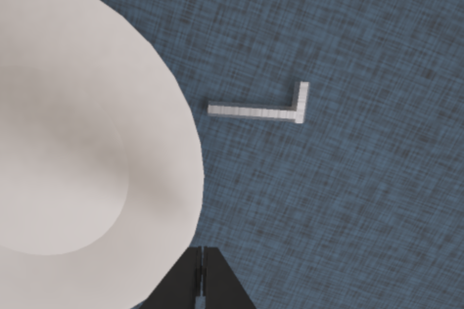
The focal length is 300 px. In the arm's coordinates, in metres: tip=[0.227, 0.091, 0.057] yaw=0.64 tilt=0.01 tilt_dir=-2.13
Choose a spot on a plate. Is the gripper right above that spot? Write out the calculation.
Plate: at (68, 156)
Where the gripper would land: (206, 216)
Error right in the image: about -0.067 m
Error up in the image: about 0.034 m
Image right, in the arm's axes = (cos(yaw), sin(yaw)) = (cos(0.64), sin(0.64)) = (0.802, 0.597)
Image up, in the arm's axes = (-sin(yaw), cos(yaw)) = (-0.597, 0.802)
Move = error right * image right + error up * image up = -0.067 * (0.802, 0.597) + 0.034 * (-0.597, 0.802) = (-0.074, -0.013) m
Goal = tip + move = (0.227, 0.091) + (-0.074, -0.013) = (0.153, 0.078) m
Distance to move = sqrt((-0.074)^2 + (-0.013)^2) = 0.075 m
Lined up (within 0.02 m)? 0.075 >= 0.02, so no
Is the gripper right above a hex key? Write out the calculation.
Hex key: at (265, 110)
Where the gripper would land: (206, 216)
Error right in the image: about 0.027 m
Error up in the image: about 0.057 m
Image right, in the arm's axes = (cos(yaw), sin(yaw)) = (cos(0.64), sin(0.64)) = (0.802, 0.597)
Image up, in the arm's axes = (-sin(yaw), cos(yaw)) = (-0.597, 0.802)
Move = error right * image right + error up * image up = 0.027 * (0.802, 0.597) + 0.057 * (-0.597, 0.802) = (-0.012, 0.062) m
Goal = tip + move = (0.227, 0.091) + (-0.012, 0.062) = (0.215, 0.153) m
Distance to move = sqrt((-0.012)^2 + 0.062^2) = 0.063 m
Lined up (within 0.02 m)? 0.063 >= 0.02, so no
